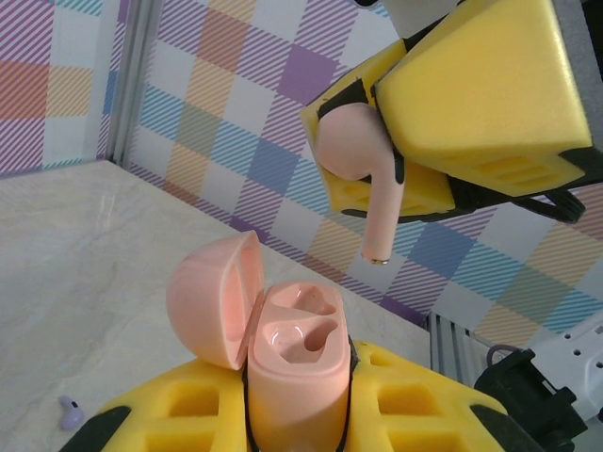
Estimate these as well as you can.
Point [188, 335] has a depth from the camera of 6.8 cm.
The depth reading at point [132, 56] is 71.1 cm.
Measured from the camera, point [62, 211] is 54.9 cm away.
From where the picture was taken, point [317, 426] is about 6.5 cm away.
